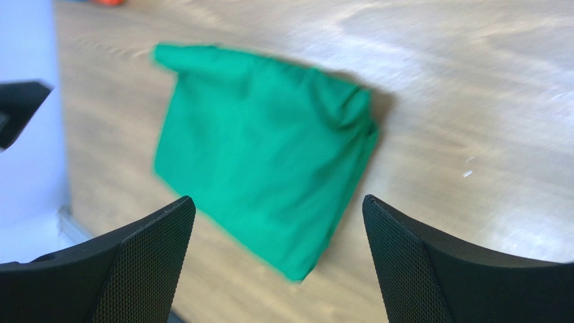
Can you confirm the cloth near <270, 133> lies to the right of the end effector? No
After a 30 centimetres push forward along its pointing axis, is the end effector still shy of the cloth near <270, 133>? No
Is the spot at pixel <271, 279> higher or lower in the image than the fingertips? Lower
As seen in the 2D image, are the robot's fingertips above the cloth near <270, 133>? No
